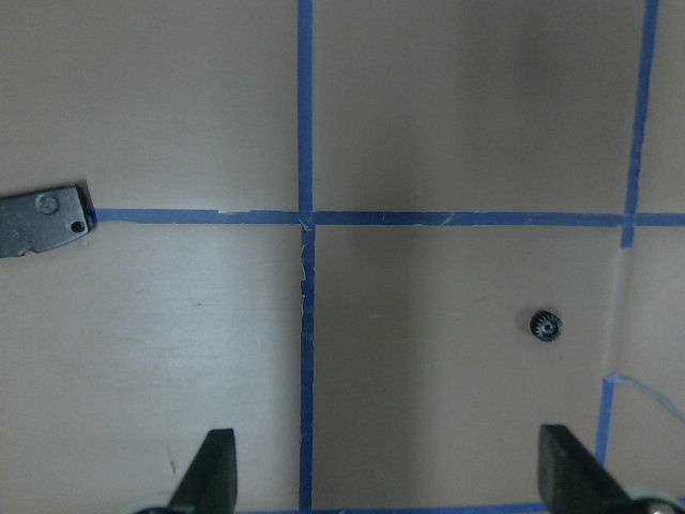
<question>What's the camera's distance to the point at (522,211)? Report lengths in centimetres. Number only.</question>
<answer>36.8</answer>
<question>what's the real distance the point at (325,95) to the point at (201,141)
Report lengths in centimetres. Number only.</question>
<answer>9.2</answer>
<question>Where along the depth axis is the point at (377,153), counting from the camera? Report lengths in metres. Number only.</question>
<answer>0.353</answer>
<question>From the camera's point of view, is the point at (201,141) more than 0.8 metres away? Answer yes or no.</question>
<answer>No</answer>
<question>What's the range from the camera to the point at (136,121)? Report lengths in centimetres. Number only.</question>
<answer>33.9</answer>
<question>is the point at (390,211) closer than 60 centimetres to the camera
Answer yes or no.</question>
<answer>Yes</answer>
